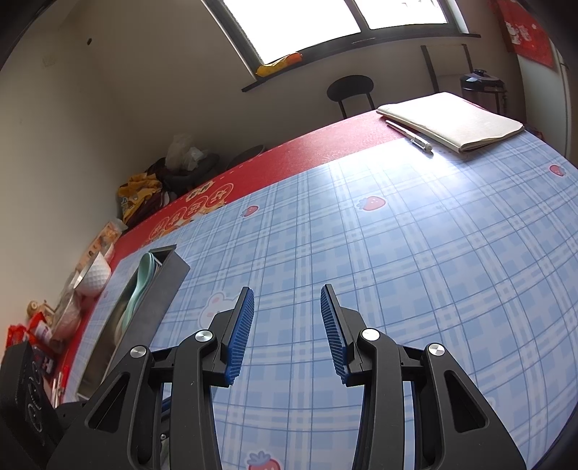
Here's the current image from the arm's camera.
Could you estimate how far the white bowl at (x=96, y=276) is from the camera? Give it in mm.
About 443 mm.
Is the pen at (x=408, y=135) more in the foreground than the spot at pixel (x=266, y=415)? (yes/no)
No.
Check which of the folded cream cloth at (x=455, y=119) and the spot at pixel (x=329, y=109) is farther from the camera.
The spot at pixel (x=329, y=109).
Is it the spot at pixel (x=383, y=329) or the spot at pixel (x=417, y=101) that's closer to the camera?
The spot at pixel (x=383, y=329).
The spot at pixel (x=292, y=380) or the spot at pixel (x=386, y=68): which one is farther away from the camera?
The spot at pixel (x=386, y=68).
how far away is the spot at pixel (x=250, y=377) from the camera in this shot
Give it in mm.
About 145 mm.
